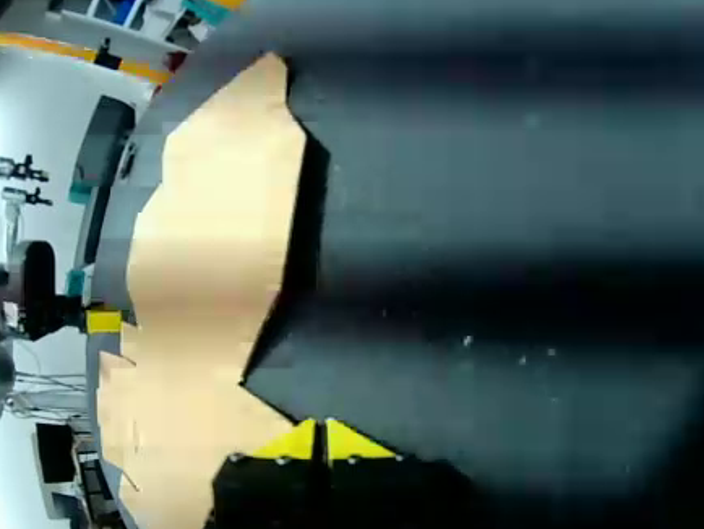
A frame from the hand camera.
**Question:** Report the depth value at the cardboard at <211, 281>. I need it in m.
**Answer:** roughly 0.172 metres

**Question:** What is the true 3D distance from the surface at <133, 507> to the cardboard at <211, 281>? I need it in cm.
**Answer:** roughly 29.1 centimetres

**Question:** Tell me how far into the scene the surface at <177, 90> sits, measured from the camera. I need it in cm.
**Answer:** roughly 37.4 centimetres

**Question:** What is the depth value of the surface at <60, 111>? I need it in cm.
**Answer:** roughly 196.9 centimetres

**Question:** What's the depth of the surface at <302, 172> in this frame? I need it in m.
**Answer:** roughly 0.140 metres

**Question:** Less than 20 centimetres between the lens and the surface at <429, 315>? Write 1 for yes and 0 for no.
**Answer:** 1

